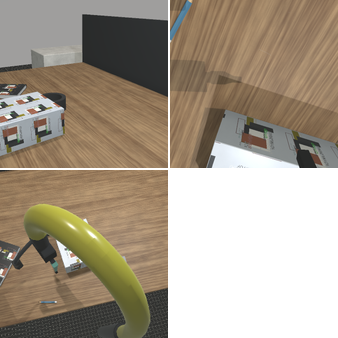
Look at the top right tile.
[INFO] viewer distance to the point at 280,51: 10.4 inches.
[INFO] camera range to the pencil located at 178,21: 9.5 inches.
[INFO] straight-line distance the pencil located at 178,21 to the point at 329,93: 10.7 inches.
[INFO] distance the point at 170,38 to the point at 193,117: 5.8 inches.
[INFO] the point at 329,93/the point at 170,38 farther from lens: The point at 329,93.
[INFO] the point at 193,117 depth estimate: 12.1 inches.
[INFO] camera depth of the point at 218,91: 11.4 inches.
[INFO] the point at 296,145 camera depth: 10.7 inches.
